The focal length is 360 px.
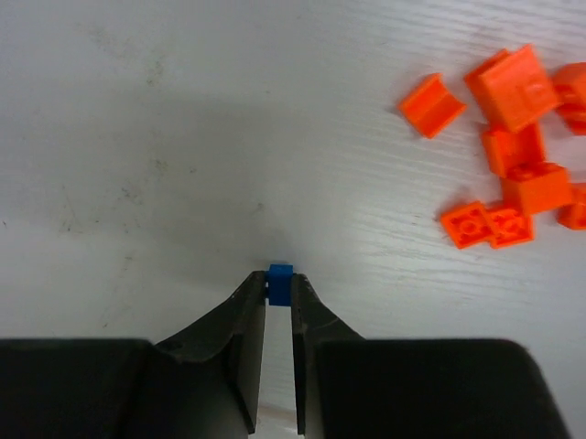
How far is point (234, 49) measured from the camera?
12.3 cm

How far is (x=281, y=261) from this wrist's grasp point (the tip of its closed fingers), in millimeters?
6

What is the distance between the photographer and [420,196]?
0.457ft

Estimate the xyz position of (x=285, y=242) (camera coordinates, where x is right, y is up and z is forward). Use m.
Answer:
(-0.004, -0.008, 0.152)

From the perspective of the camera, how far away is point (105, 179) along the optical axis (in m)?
0.146

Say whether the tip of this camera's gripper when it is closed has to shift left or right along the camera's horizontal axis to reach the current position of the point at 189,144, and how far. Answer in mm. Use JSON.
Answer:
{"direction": "left", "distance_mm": 35}

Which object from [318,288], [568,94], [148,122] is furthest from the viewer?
[318,288]

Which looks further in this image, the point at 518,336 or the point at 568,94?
the point at 518,336

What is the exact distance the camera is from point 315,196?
14.2 centimetres

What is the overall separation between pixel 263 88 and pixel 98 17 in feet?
0.201

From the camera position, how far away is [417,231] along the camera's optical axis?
5.72 inches

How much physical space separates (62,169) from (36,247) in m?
0.043

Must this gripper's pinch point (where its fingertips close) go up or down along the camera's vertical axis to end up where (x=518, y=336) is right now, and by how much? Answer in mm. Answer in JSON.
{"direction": "down", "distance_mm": 35}

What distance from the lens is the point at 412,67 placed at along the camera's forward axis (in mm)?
122

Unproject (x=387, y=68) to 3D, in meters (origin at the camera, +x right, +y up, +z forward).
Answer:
(0.032, 0.054, 0.122)

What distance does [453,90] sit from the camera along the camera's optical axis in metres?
0.123

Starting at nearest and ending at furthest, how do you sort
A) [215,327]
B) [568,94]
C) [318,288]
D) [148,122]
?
[215,327], [568,94], [148,122], [318,288]

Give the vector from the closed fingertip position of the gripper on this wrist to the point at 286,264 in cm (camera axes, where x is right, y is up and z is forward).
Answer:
(0.2, -0.1, 0.6)

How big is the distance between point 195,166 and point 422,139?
8.7cm

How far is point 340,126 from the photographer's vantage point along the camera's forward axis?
131 mm

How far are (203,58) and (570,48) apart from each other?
0.123 meters

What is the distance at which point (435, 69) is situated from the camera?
0.121 meters

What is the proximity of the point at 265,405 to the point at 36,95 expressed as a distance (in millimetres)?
177

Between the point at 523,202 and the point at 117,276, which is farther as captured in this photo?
the point at 117,276

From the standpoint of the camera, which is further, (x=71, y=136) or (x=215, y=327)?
(x=71, y=136)

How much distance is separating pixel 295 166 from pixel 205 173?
1.41 inches

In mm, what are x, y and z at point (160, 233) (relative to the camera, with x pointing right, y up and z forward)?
(-58, -4, 154)
